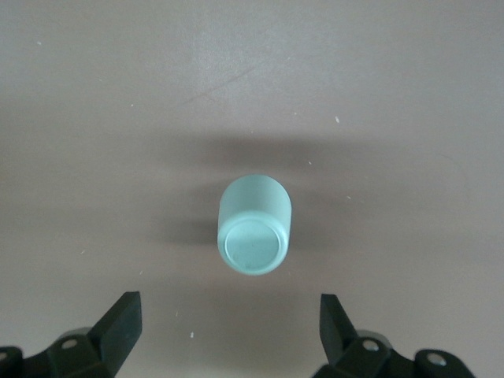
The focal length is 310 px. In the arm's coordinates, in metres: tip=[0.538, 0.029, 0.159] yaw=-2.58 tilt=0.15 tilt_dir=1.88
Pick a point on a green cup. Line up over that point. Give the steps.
Green cup: pixel (253, 224)
Where the gripper would land: (242, 243)
Error right in the picture ≈ 0.009 m
Error up in the picture ≈ 0.016 m
Picture right, in the arm's axes = (cos(yaw), sin(yaw)) = (cos(-2.58), sin(-2.58)) = (-0.846, -0.533)
Picture up, in the arm's axes = (-sin(yaw), cos(yaw)) = (0.533, -0.846)
Move = error right × picture right + error up × picture up = 0.009 × (-0.846, -0.533) + 0.016 × (0.533, -0.846) = (0.001, -0.018) m
Goal = tip + move = (0.538, 0.029) + (0.001, -0.018) = (0.539, 0.011) m
Length of the move = √(0.001² + (-0.018)²) = 0.018 m
Lined up before the move (within 0.02 m)? 0.018 < 0.02, so yes
